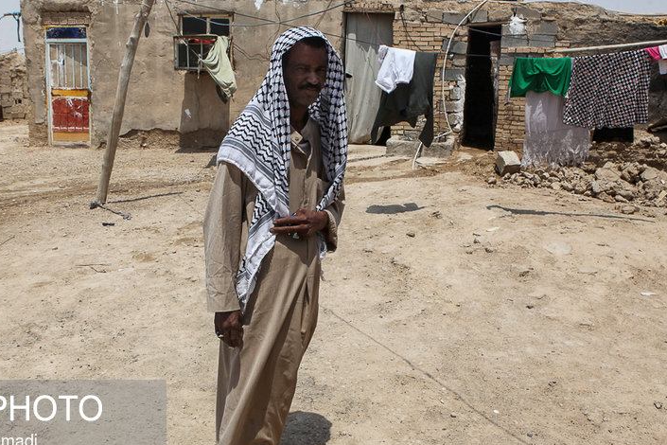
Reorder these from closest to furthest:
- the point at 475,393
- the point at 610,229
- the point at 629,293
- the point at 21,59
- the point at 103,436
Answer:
the point at 103,436 → the point at 475,393 → the point at 629,293 → the point at 610,229 → the point at 21,59

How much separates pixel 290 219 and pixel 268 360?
51 cm

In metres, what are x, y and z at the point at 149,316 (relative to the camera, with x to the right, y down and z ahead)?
(-1.33, 0.68, 4.47)

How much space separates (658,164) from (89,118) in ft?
34.7

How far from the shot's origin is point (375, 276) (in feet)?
17.6

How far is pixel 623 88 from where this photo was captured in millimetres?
7819

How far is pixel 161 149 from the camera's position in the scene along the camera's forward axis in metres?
12.8

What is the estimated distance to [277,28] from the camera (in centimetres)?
1216

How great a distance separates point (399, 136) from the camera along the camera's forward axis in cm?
1131

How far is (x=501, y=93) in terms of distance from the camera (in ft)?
35.7

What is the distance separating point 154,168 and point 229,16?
3.64 meters

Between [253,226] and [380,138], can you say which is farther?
[380,138]

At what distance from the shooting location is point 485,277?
5313 mm

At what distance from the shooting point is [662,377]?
3812 mm

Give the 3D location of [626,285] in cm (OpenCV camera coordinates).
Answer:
(238, 51, 516)

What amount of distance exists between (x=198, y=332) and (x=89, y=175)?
22.5 feet

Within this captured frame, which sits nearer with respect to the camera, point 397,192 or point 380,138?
point 397,192

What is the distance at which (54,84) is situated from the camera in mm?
12995

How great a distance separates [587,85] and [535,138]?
3.03 feet

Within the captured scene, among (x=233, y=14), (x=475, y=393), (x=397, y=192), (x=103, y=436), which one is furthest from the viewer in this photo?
(x=233, y=14)

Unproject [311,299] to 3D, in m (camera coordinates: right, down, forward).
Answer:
(-0.08, 0.28, 2.30)

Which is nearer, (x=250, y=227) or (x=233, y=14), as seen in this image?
(x=250, y=227)

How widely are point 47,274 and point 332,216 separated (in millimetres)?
3910
